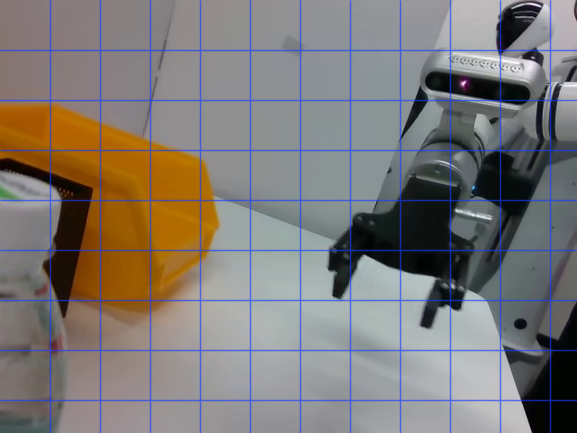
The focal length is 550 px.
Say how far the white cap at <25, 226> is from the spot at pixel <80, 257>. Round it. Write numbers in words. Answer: thirty-one centimetres
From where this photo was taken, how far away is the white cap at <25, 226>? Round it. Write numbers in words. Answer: seventeen centimetres
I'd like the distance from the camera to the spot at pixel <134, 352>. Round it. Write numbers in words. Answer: forty-two centimetres
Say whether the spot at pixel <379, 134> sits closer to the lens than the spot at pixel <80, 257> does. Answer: no
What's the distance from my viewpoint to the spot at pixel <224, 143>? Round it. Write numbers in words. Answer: ninety centimetres
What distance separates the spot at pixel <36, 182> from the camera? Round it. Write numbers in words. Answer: eighteen centimetres
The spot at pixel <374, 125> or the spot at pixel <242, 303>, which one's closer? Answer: the spot at pixel <242, 303>
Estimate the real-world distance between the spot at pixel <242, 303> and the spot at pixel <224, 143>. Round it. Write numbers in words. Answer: forty centimetres
